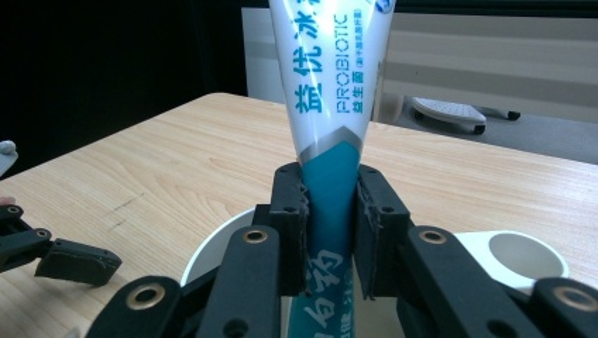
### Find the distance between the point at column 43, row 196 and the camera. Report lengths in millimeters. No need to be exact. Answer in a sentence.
Its depth is about 290 mm.

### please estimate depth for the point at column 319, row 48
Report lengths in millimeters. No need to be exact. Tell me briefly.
Maybe 84 mm.

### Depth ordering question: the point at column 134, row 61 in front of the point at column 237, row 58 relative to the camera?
yes

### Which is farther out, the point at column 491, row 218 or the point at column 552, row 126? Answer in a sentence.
The point at column 552, row 126 is the more distant one.

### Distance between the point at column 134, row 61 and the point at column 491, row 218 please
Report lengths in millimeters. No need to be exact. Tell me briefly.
About 1437 mm apart.

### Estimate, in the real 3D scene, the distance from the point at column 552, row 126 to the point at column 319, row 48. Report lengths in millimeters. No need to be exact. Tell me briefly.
Estimated: 2371 mm.

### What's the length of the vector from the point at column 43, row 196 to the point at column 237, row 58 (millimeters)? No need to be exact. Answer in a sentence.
I get 1397 mm.

